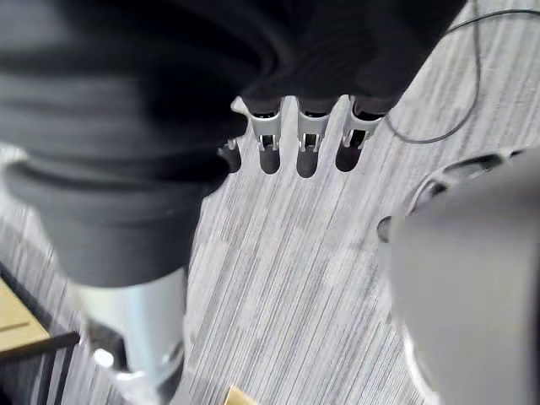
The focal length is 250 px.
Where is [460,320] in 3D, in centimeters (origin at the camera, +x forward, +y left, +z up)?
(14.6, -11.3, -6.2)

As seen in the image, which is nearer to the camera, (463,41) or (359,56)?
(359,56)

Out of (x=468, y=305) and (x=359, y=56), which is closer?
(x=359, y=56)

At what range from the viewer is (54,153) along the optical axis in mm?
46

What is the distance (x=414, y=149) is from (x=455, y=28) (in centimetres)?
26.3

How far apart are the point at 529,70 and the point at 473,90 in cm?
9.6

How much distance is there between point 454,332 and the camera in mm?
149

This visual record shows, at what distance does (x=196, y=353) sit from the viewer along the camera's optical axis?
0.74 m

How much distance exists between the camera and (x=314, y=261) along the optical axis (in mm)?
617

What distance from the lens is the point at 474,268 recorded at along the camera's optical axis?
139mm

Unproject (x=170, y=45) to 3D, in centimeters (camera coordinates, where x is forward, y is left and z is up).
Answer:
(4.2, 1.5, 2.8)

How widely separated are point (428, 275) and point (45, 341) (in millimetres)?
1214

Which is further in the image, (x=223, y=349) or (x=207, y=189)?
(x=223, y=349)

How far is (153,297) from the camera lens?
0.209 ft

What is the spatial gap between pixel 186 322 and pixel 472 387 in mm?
754

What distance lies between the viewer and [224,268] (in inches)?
28.41

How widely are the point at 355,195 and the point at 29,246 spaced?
1320mm

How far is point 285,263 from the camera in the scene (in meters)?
0.65

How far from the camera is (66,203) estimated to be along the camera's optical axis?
5.0 centimetres

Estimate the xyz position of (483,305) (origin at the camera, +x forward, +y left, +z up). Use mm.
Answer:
(131, -114, -48)

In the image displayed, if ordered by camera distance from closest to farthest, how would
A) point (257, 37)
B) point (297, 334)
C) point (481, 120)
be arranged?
point (257, 37) → point (481, 120) → point (297, 334)

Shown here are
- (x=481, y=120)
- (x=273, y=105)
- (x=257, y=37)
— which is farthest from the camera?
(x=481, y=120)

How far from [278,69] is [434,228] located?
16.5 centimetres
